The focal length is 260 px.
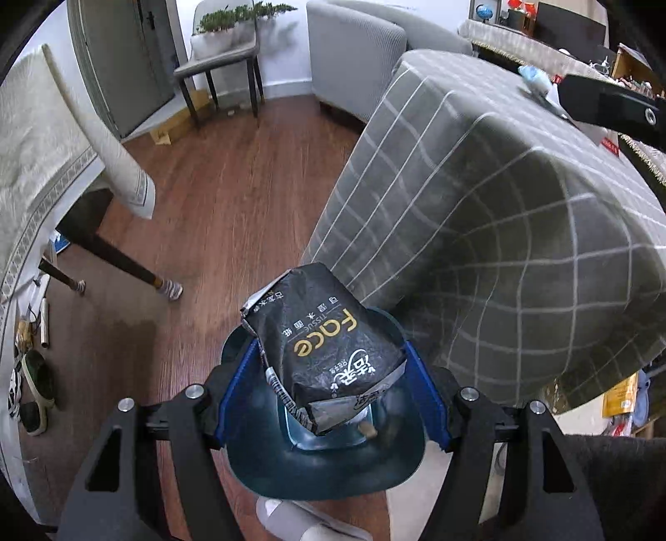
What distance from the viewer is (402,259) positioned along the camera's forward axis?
0.788ft

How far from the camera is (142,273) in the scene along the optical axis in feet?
1.646

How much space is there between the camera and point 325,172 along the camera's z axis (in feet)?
2.893

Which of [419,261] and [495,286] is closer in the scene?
[495,286]

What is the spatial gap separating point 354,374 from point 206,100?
1734 mm

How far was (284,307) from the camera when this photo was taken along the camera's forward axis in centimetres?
12.0

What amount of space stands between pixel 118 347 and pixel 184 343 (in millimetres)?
262

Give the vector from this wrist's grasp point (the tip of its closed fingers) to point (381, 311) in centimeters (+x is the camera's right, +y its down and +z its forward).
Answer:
(6.0, 0.7, 16.6)

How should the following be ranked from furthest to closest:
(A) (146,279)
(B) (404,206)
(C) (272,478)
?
(A) (146,279)
(C) (272,478)
(B) (404,206)

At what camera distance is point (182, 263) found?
0.688 meters

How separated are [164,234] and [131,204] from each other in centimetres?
45.8

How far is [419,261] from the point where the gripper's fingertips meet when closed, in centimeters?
13.8

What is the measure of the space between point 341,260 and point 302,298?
222 millimetres

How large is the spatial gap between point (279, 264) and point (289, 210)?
0.204 m

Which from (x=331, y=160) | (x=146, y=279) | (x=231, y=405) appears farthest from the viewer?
(x=331, y=160)

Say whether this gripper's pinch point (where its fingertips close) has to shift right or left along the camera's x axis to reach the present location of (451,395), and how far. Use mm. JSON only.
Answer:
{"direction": "right", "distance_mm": 42}

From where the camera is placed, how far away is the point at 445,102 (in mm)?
130

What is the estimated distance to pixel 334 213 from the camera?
0.302 m

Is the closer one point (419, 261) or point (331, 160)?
point (419, 261)

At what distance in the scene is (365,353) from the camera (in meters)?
0.103

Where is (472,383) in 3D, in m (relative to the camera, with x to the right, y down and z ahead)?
(0.125, 0.095, 0.186)

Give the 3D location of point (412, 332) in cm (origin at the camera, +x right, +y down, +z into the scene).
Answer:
(12.7, 8.9, 37.8)

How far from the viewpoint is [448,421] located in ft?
0.212

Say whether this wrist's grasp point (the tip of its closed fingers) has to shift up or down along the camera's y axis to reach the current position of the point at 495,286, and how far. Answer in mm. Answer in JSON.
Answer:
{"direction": "up", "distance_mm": 26}

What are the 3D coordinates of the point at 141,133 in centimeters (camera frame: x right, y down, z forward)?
(-145.0, -109.2, 132.5)

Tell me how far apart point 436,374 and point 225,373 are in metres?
0.079
